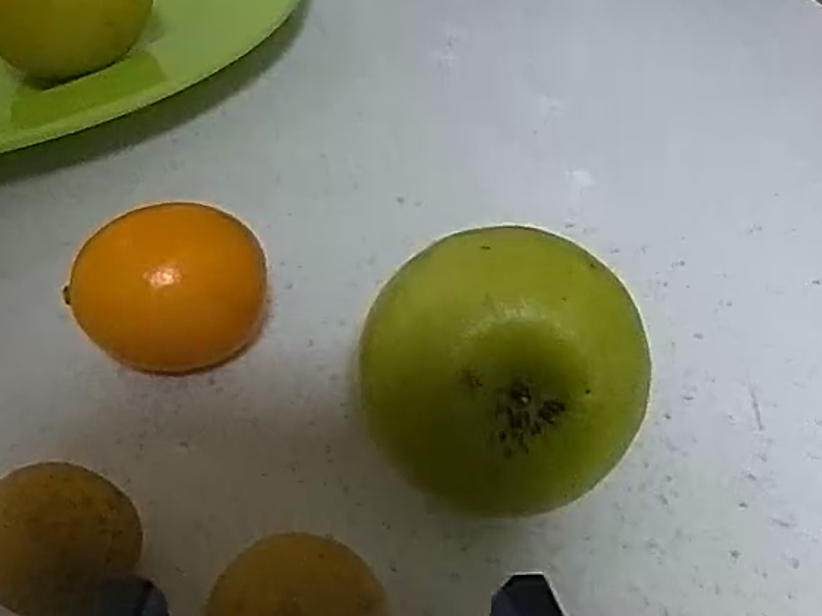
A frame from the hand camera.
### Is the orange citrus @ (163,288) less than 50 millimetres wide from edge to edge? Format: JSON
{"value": true}

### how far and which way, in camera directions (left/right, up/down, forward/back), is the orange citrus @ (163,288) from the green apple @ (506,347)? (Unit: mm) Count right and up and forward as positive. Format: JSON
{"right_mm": -57, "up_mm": 11, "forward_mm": 28}

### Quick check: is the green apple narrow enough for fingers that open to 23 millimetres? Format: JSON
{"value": false}

